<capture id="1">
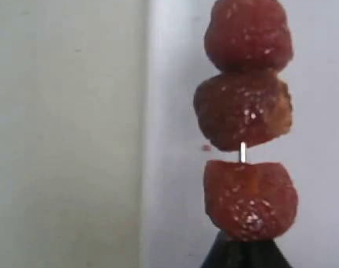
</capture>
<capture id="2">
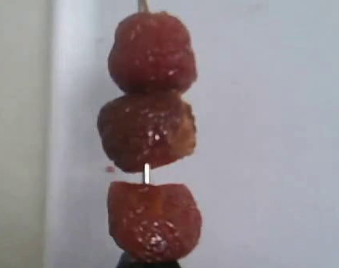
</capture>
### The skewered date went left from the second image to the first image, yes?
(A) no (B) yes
A

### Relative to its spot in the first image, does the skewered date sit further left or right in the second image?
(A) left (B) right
A

